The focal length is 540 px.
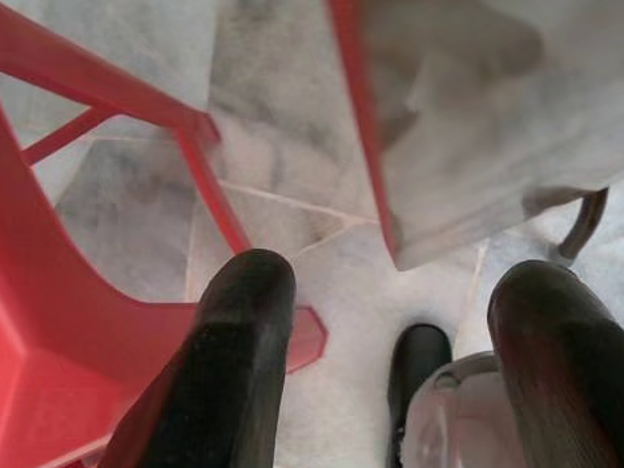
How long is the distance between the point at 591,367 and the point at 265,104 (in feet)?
2.070

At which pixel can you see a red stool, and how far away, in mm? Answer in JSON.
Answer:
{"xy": [7, 334], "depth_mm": 214}

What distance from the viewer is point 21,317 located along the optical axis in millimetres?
222

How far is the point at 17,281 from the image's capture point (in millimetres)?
228

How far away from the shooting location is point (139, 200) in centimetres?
68.4

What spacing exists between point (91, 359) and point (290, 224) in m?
0.420

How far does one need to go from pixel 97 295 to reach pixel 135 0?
0.554m

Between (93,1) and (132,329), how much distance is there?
1.904 ft

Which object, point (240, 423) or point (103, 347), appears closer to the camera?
point (240, 423)

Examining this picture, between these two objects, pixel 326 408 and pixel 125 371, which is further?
pixel 326 408

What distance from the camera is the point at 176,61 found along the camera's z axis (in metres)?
0.688

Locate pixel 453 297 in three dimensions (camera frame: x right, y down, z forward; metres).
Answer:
(0.165, 0.074, 0.618)

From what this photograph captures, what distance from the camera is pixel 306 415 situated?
2.057 ft

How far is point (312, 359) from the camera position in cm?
60.1

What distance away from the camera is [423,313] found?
0.620 meters

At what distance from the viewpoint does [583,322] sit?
2.89 inches

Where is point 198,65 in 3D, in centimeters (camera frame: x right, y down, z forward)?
(-13.7, -20.4, 68.3)

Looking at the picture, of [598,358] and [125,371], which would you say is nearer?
[598,358]
